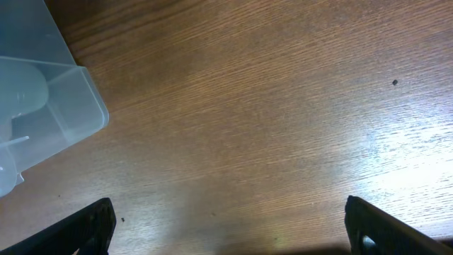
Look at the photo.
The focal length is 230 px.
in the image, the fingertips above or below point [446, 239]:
above
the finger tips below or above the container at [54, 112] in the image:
below
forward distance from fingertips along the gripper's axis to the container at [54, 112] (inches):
8
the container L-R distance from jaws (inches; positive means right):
-9
